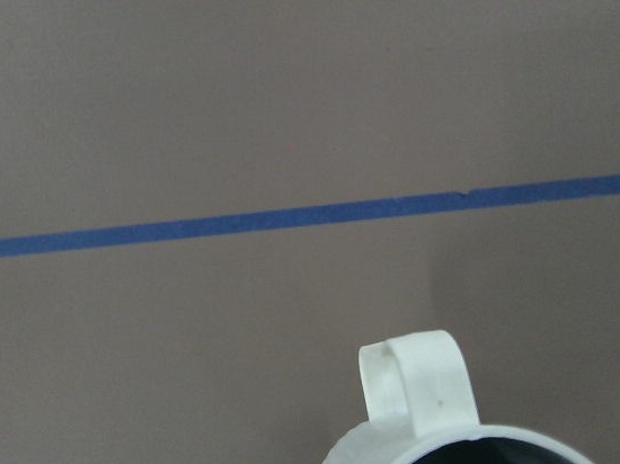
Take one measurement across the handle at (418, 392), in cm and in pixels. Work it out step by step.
Physical size ~ 2.9 cm
Edge pixels: (405, 335), (427, 433)
Size in pixels = sqrt((427 - 405)**2 + (433 - 335)**2) = 100 px
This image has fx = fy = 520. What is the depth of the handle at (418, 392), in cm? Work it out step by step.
Distance from the camera = focal length * physical size / size in pixels = 520 * 2.9 / 100 = 15.1 cm
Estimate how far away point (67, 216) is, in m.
0.26
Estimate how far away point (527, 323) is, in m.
0.26
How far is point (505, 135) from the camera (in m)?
0.26
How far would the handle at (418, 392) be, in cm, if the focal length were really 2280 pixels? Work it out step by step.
Distance from the camera = focal length * physical size / size in pixels = 2280 * 2.9 / 100 = 66.1 cm
